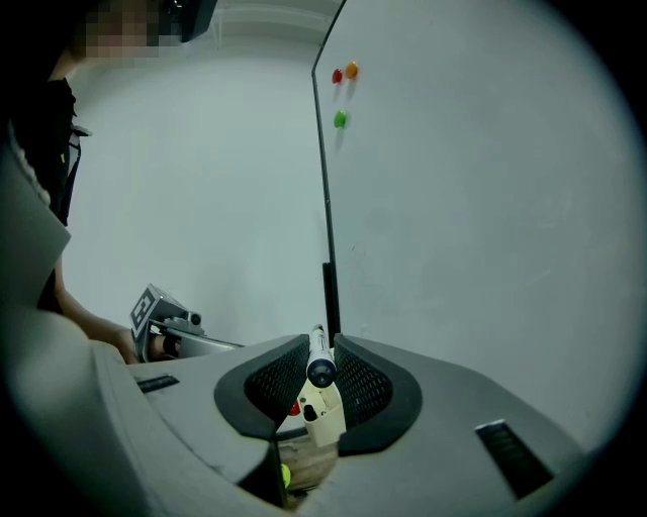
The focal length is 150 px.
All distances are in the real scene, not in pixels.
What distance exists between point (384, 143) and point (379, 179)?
3.5 centimetres

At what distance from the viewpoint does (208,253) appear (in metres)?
0.552

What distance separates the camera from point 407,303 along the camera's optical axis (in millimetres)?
116

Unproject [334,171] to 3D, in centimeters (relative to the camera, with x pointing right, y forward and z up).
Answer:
(1.7, 23.2, 14.2)

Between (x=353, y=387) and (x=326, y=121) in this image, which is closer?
(x=353, y=387)

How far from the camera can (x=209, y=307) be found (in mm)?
540

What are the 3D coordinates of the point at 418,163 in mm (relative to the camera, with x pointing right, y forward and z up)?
(69, 92, 70)

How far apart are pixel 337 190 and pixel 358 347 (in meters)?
0.218

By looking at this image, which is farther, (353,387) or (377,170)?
(377,170)

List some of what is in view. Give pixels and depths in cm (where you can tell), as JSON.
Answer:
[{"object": "marker", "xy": [320, 368], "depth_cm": 8.3}, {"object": "box", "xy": [324, 416]}]

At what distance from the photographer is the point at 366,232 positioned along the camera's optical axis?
0.550ft

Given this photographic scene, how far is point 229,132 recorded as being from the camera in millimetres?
585

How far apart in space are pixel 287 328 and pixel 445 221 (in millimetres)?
715

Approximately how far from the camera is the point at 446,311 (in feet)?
0.269

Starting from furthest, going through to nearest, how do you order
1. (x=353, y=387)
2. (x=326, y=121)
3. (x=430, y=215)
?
(x=326, y=121)
(x=430, y=215)
(x=353, y=387)

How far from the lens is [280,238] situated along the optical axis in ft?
2.177

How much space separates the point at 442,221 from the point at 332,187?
0.200 meters

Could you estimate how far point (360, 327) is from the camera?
0.636 feet
